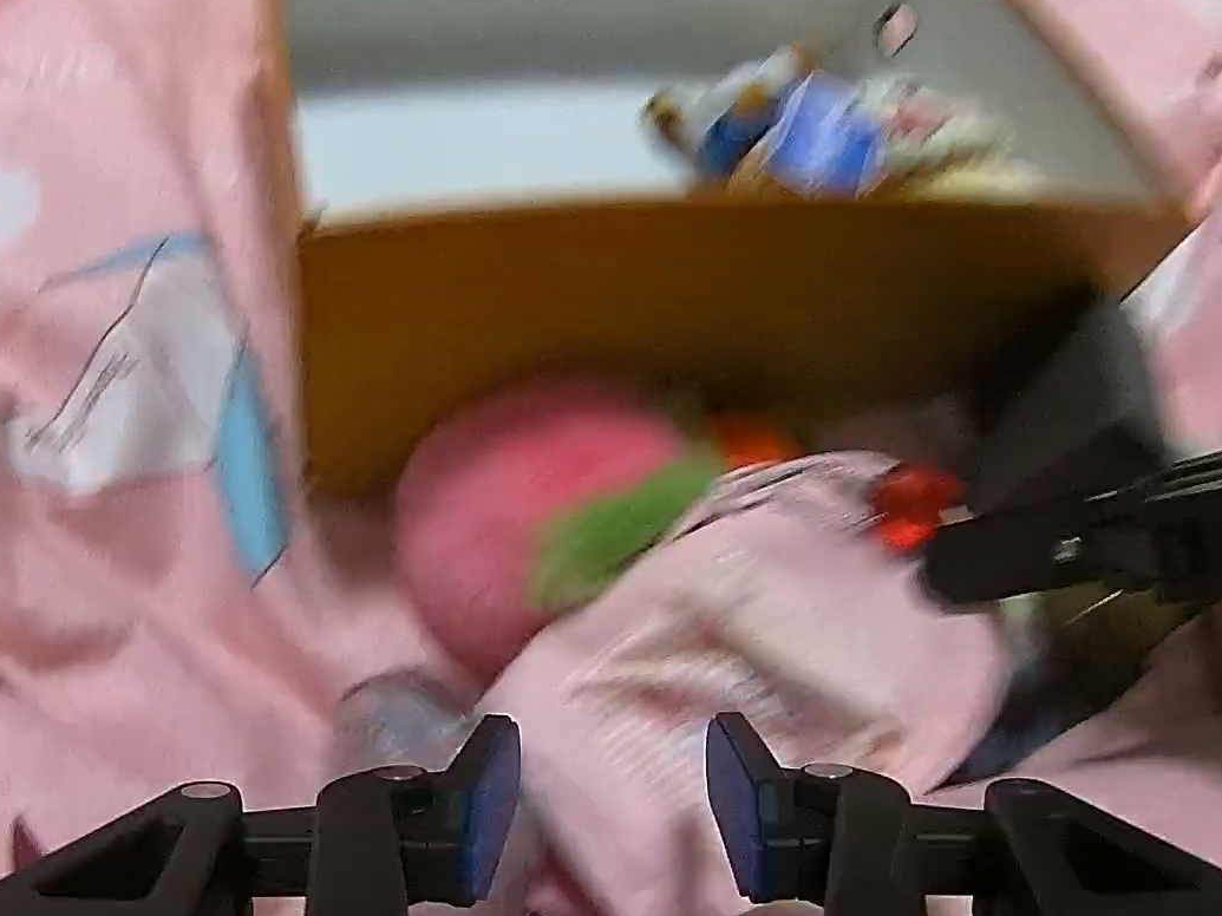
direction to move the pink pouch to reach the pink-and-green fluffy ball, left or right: left
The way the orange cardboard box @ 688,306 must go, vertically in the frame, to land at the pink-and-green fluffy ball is down.
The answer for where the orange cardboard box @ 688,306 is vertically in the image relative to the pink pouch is up.
